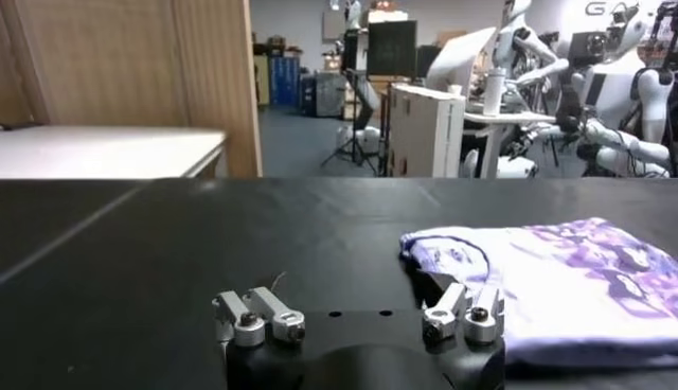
Looking at the shirt at x=551, y=286 and the point at x=431, y=236, what sits nearer the lens is the shirt at x=551, y=286.
The distance of the point at x=268, y=148 from the shirt at x=551, y=286 is about 406 cm.
For the point at x=271, y=158 versus the point at x=520, y=163, closer to the camera is the point at x=520, y=163.
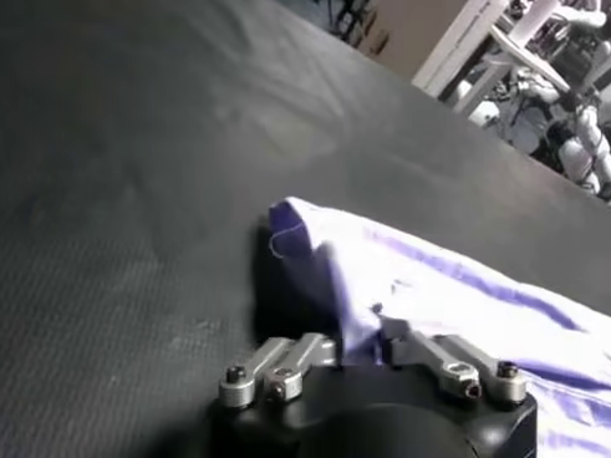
Looking at the point at x=186, y=362 and the cloth at x=467, y=311, what sits nearer the lens is the point at x=186, y=362.
The distance of the point at x=426, y=238 from the cloth at x=467, y=311 is about 7 cm.
For the point at x=71, y=428 versus the point at x=24, y=248, closer to the camera is the point at x=71, y=428.
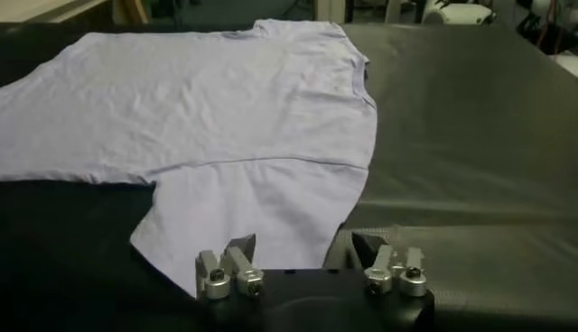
The distance of the point at x=353, y=256 from the shirt at x=226, y=117 is about 23 cm.
For the point at x=339, y=65 versus the shirt at x=226, y=117, closer to the camera is the shirt at x=226, y=117.
